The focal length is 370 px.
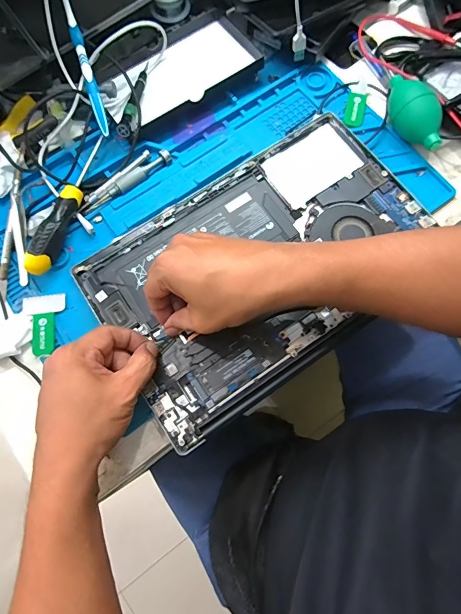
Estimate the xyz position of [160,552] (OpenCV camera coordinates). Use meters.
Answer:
(-0.195, 0.689, 1.039)

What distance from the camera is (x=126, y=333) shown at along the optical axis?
35.2 centimetres

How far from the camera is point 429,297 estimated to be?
0.910 ft

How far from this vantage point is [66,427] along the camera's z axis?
0.28 m

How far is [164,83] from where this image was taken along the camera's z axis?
0.47 m

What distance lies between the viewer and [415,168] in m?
0.43

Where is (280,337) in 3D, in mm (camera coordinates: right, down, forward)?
(50, 31, 374)

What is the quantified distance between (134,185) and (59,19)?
7.53 inches

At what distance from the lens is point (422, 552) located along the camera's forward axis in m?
0.23

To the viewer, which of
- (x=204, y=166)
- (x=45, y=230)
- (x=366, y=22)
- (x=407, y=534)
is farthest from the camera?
(x=366, y=22)

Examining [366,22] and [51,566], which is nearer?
[51,566]

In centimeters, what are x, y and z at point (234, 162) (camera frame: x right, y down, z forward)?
(0.4, -17.2, 44.2)

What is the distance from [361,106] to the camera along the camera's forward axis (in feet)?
1.49

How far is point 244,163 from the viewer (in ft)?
1.41

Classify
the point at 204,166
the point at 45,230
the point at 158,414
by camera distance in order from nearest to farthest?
the point at 158,414 < the point at 45,230 < the point at 204,166

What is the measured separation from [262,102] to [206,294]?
12.38 inches

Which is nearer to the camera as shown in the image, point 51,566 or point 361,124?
point 51,566

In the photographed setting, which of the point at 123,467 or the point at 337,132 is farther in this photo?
the point at 337,132

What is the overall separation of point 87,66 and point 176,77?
110 mm

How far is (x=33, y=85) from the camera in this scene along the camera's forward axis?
47.5cm

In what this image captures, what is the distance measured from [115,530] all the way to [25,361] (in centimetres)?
83.3

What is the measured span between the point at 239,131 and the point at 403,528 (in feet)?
1.42

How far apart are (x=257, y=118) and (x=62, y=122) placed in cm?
23.3
